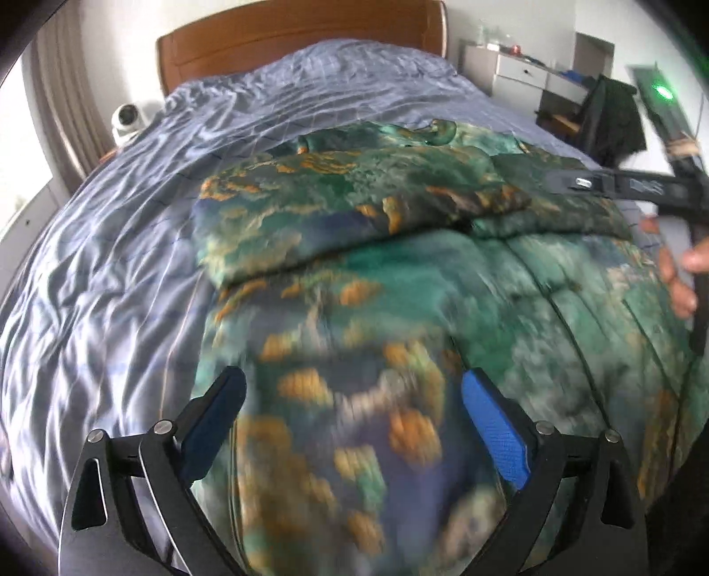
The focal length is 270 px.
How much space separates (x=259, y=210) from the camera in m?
0.23

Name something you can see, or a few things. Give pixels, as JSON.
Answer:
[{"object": "dark chair", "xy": [611, 119]}]

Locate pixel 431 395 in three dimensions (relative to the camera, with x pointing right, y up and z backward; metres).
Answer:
(0.042, -0.055, -0.137)

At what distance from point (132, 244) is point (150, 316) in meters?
0.15

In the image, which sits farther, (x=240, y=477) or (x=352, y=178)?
(x=352, y=178)

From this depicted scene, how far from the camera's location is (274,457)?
115 mm

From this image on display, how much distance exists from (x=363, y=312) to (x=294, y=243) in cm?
7.9

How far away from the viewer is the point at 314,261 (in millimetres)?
211

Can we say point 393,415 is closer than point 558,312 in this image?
Yes

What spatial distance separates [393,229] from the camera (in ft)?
0.71

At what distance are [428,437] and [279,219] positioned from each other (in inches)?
7.61

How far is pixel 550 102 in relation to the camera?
4.002 ft

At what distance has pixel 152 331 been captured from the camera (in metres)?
0.19

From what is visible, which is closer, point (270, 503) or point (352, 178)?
point (270, 503)

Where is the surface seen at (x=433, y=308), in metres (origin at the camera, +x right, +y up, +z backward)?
(0.053, -0.009, -0.177)

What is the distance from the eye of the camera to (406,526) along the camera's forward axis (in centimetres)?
9.1

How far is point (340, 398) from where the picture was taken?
13.9 centimetres

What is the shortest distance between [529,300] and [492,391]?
12.7 cm
